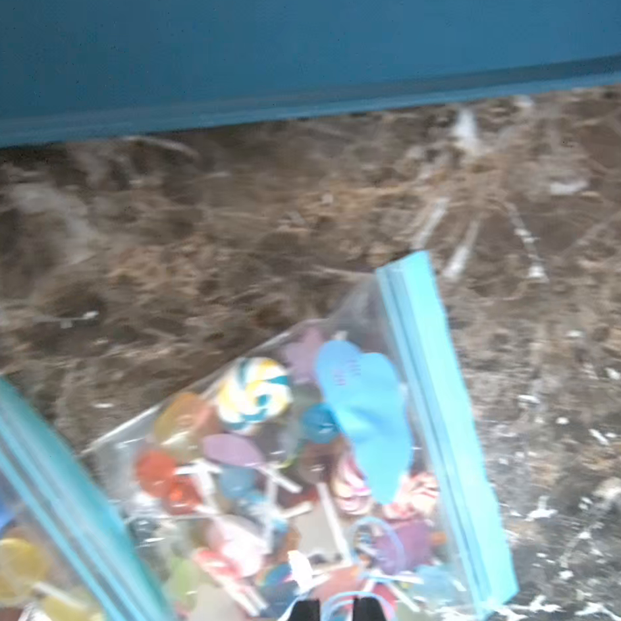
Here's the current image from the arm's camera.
Q1. gripper aperture needed for the candies?
(1) 15 mm
(2) 28 mm
(3) 8 mm
A1. (2) 28 mm

Q2. What's the overall length of the blue cloud-shaped label?
(1) 59 mm
(2) 24 mm
(3) 91 mm
(4) 38 mm
A2. (1) 59 mm

Q3. distance the blue cloud-shaped label at (364,417) and the candies at (255,393)
(1) 12 mm
(2) 40 mm
(3) 21 mm
(4) 6 mm
A3. (2) 40 mm

Q4. Which is closer to where the photo was taken from, the light-blue zip strip or the blue cloud-shaped label?
(1) the blue cloud-shaped label
(2) the light-blue zip strip
A4. (1) the blue cloud-shaped label

